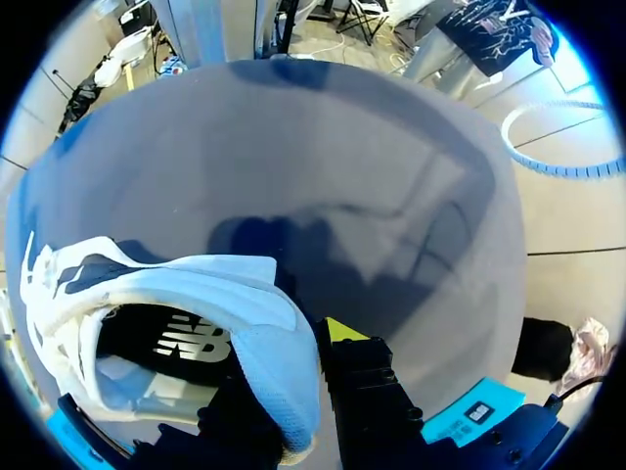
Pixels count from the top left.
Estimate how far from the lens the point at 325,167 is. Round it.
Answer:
0.22 metres
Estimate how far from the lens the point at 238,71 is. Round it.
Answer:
0.20 metres
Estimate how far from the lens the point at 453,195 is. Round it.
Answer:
0.26 metres
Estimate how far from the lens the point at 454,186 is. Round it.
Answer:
0.26 metres
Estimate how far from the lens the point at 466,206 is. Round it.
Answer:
0.27 metres
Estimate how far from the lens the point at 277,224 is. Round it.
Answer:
0.20 metres
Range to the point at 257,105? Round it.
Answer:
0.21 metres
